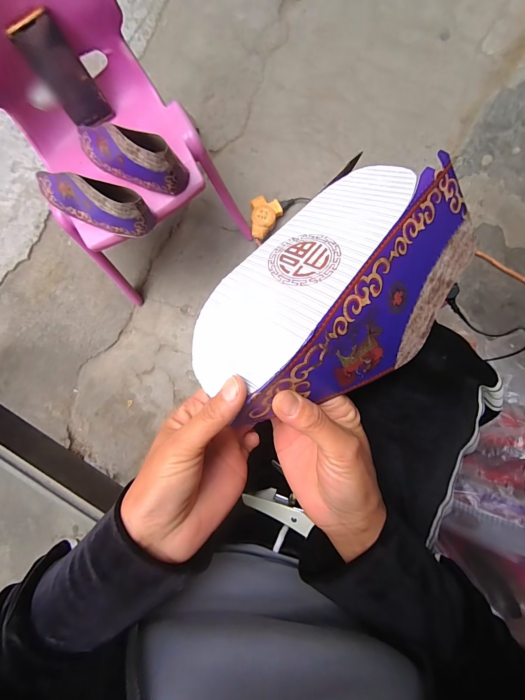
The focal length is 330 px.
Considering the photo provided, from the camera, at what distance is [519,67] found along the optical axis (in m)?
0.714

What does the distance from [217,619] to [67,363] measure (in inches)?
31.21

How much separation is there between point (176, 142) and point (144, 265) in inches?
13.25

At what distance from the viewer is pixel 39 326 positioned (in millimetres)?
861

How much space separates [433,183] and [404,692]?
1.087ft

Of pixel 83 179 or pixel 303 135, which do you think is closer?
pixel 83 179

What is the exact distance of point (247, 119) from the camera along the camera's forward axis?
796mm

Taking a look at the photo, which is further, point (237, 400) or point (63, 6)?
point (63, 6)

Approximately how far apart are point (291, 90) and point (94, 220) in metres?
0.573

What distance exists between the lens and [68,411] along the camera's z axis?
861mm

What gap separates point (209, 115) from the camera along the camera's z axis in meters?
0.795

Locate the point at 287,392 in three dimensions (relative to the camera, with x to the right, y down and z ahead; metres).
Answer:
(0.016, 0.028, 0.217)

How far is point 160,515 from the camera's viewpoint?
0.652 ft

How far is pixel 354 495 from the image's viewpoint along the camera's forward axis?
22.1 cm

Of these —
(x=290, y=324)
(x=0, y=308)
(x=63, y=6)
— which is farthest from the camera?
(x=0, y=308)

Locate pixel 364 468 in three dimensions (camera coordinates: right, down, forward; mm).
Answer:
(70, 81, 225)

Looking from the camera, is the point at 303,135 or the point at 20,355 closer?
the point at 303,135

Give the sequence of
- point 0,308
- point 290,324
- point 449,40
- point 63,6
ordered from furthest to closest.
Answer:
point 0,308 → point 449,40 → point 63,6 → point 290,324

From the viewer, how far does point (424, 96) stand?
0.743 m

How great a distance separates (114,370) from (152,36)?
2.642 feet

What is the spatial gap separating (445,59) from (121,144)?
746 millimetres

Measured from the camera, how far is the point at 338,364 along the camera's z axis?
0.222 meters

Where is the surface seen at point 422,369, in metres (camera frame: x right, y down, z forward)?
(0.139, 0.017, 0.288)
